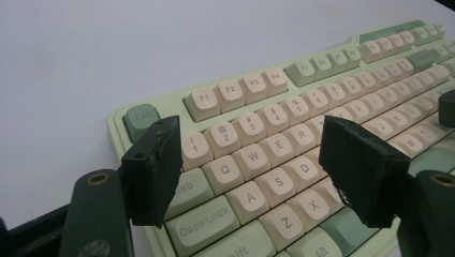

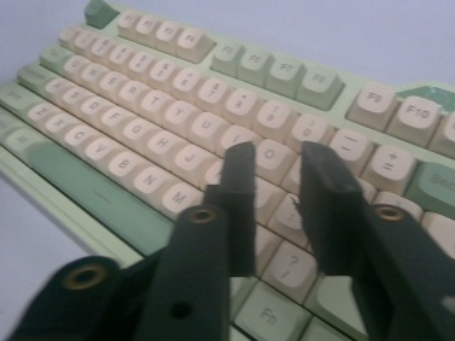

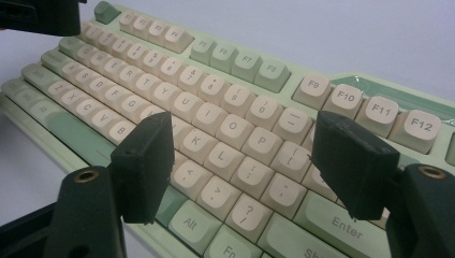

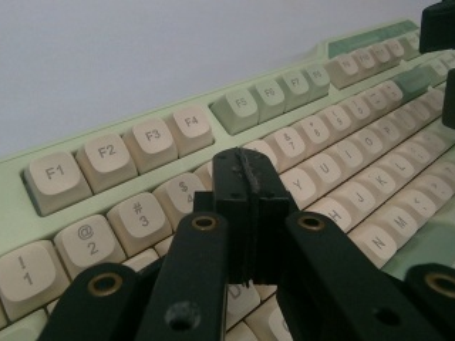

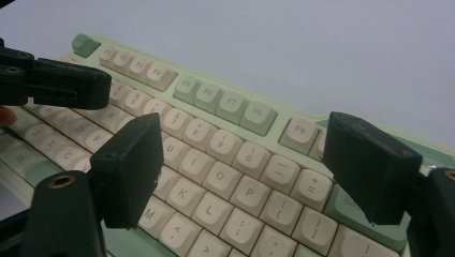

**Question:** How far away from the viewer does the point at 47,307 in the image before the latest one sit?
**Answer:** roughly 87 millimetres

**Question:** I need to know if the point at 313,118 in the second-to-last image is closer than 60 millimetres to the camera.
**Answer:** nope

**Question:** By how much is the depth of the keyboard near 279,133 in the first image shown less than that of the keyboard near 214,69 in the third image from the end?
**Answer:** 23 millimetres

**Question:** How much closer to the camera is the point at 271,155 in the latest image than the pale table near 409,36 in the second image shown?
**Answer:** 62 millimetres

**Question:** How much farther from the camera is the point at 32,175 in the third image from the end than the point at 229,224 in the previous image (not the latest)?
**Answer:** 97 millimetres

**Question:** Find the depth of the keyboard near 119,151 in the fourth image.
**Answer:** roughly 112 millimetres

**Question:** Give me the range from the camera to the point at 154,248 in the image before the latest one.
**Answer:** roughly 107 millimetres

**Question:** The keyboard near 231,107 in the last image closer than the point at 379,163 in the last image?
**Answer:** nope

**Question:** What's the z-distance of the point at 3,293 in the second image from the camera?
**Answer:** roughly 169 millimetres

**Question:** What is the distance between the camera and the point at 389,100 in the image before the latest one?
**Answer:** roughly 190 millimetres

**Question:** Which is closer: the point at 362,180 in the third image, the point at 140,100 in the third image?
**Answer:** the point at 362,180 in the third image

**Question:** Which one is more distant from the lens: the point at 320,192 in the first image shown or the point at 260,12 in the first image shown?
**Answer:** the point at 260,12 in the first image shown

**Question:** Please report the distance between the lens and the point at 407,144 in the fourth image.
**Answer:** roughly 177 millimetres

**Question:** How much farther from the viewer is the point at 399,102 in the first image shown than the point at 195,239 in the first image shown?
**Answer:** roughly 85 millimetres

